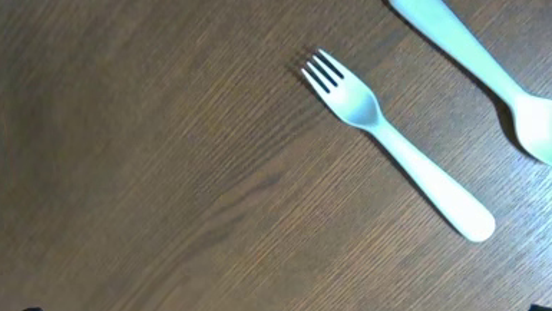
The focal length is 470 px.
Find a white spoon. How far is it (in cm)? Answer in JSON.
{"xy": [548, 129], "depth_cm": 28.3}
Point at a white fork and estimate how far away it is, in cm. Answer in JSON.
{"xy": [341, 89], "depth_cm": 29.1}
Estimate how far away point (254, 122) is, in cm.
30.4
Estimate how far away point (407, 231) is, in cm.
30.7
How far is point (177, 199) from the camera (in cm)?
31.7
